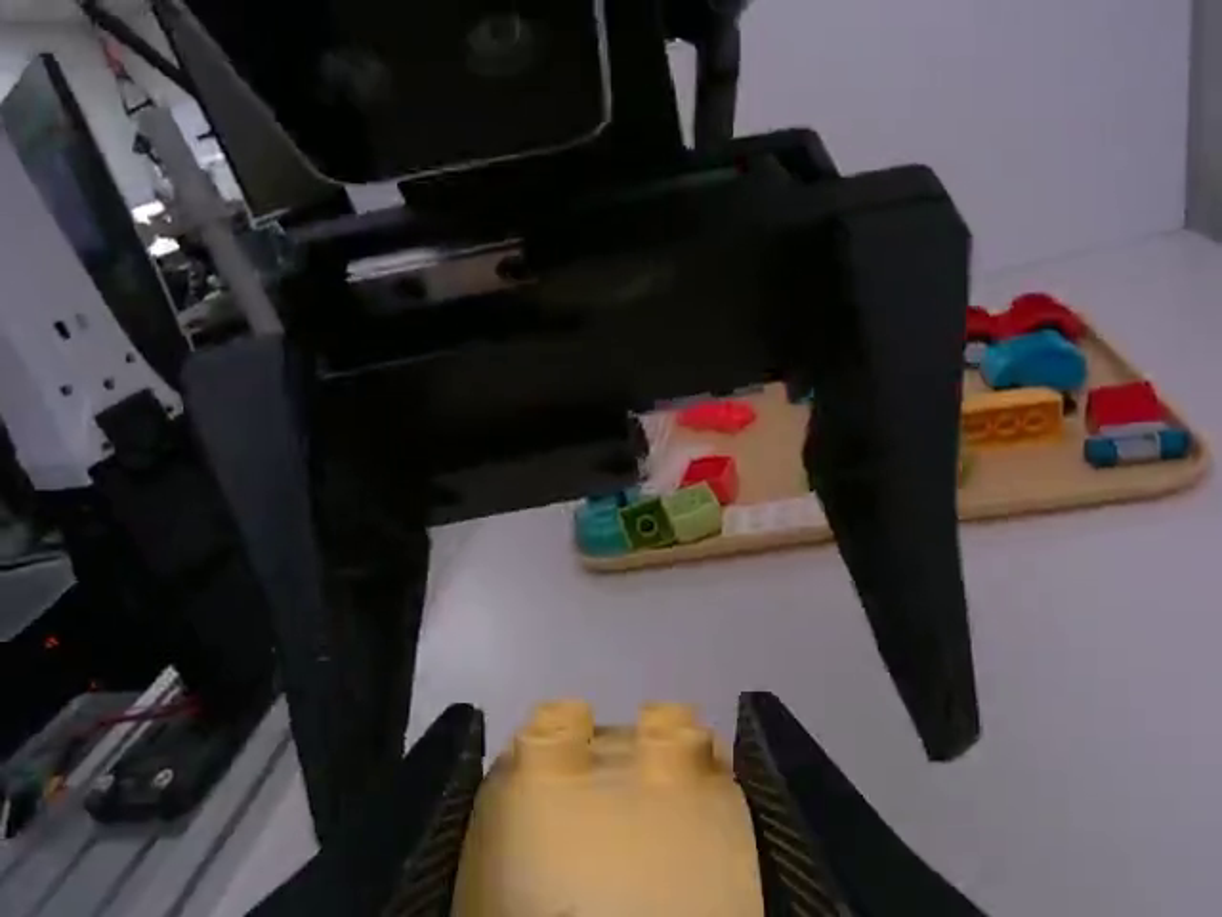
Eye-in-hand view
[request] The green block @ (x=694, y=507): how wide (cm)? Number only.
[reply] 3.3
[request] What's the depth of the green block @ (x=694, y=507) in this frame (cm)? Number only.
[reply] 48.5
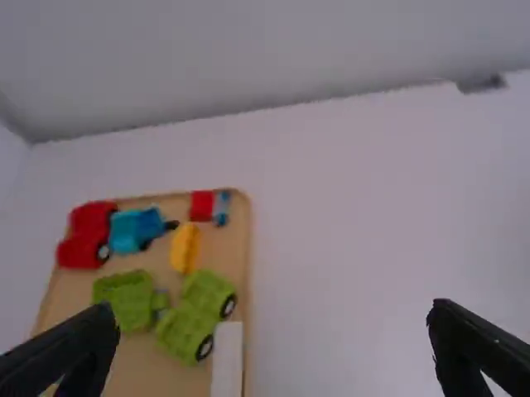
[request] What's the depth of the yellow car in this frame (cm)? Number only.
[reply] 39.0
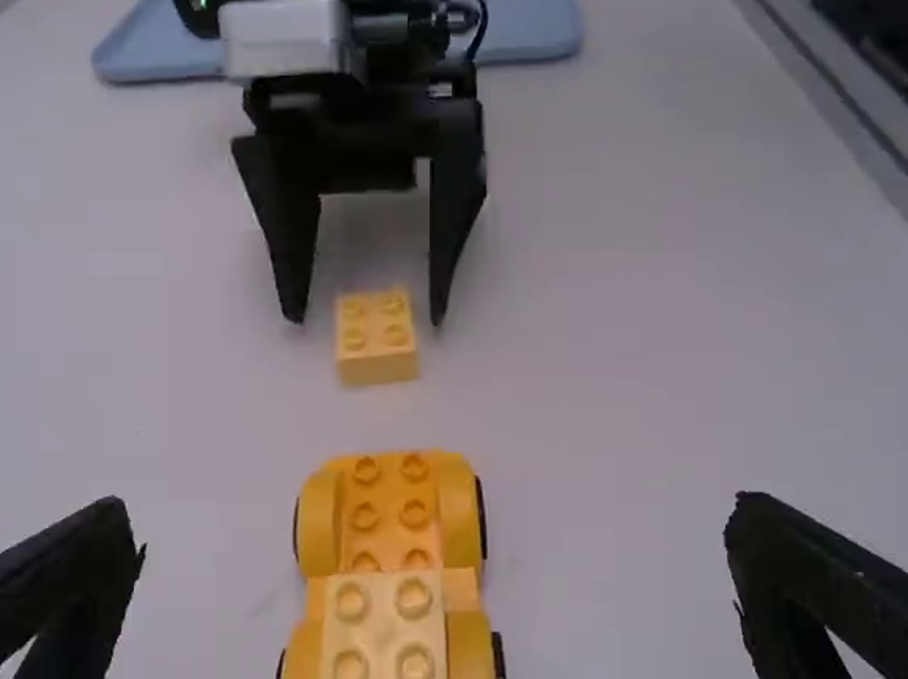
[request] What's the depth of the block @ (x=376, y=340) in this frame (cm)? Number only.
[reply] 24.8
